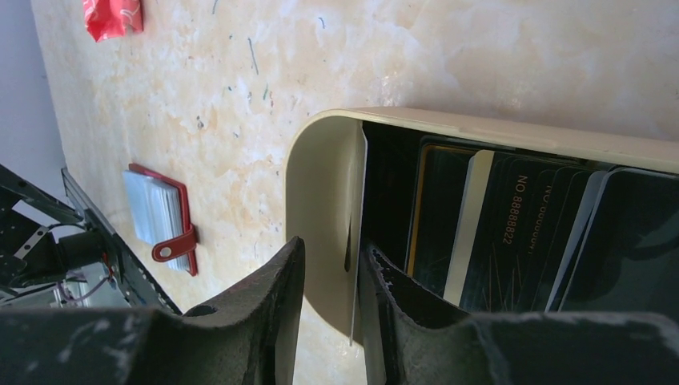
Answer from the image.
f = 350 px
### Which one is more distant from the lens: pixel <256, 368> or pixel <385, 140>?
pixel <385, 140>

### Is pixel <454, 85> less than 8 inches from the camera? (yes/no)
yes

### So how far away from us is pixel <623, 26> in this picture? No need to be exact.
approximately 4 inches

